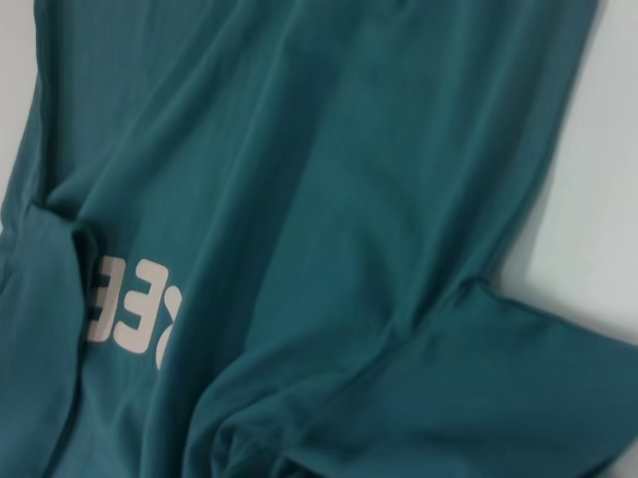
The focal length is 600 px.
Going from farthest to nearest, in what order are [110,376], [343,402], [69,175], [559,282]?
[69,175] > [110,376] > [343,402] > [559,282]

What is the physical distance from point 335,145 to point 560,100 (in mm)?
106

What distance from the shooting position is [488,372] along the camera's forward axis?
224 mm

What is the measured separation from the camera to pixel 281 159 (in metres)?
0.310

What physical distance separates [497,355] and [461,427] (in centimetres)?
3.0

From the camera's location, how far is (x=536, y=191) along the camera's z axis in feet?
0.770

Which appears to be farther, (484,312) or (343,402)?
(343,402)

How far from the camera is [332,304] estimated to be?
27.6cm

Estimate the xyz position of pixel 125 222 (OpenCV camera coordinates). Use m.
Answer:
(-0.128, -0.012, 0.388)

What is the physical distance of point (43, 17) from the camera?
0.507 m

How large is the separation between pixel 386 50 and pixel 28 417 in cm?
31.6

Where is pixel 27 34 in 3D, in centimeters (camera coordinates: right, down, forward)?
(-27.2, -19.0, 55.8)

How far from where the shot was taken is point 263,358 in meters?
0.290

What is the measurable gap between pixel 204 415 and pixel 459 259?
0.485 feet

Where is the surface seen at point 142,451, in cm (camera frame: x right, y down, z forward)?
(-9.8, 11.3, 32.7)

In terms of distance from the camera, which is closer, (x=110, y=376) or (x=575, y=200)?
(x=575, y=200)

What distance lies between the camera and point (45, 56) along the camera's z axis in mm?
492

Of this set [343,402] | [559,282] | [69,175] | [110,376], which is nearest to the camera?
[559,282]

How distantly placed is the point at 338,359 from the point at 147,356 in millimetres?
137

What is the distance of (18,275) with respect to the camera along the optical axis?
1.409ft

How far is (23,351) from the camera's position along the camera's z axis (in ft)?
1.345

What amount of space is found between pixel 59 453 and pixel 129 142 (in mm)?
196
